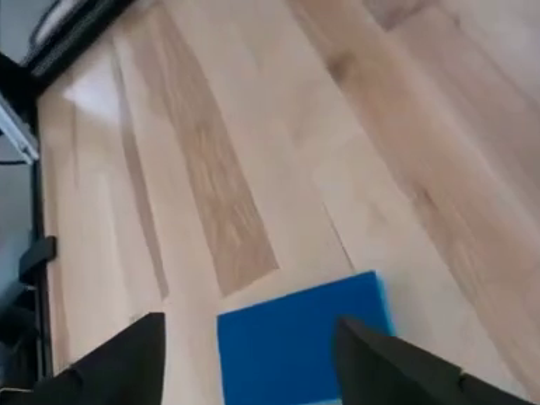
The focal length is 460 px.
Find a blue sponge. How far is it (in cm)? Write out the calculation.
Position in the image: (274, 335)
Edges: (289, 294), (320, 402)
Apparent size = √((320 − 289)² + (402 − 294)²) = 112 px
Real size ≈ 6.3 cm
Distance from the camera = focal length × real size ÷ apparent size = 460 × 6.3 ÷ 112 = 25.9 cm
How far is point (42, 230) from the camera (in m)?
0.496
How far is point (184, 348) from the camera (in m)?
0.329
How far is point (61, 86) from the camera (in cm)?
58.9
